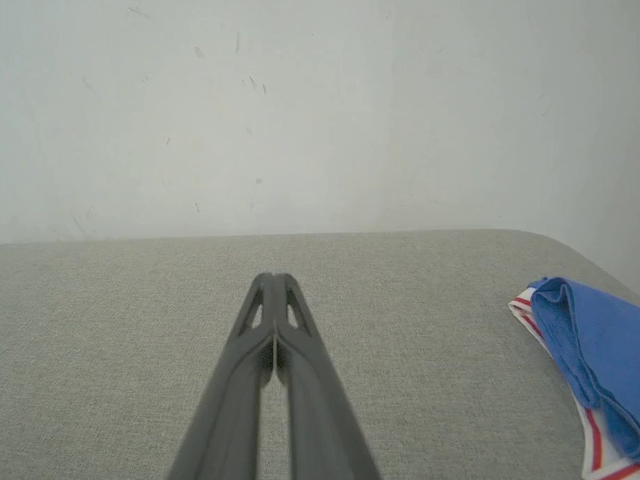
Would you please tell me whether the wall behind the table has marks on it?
Yes, it does

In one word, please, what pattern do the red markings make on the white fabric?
Stripes

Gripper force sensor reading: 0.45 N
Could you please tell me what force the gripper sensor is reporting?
0.45 N

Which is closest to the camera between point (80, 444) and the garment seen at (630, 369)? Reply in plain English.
I'd say point (80, 444).

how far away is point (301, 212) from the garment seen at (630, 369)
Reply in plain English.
Straight line: 0.508 metres.

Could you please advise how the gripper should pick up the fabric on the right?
Pinch a raised fold gently

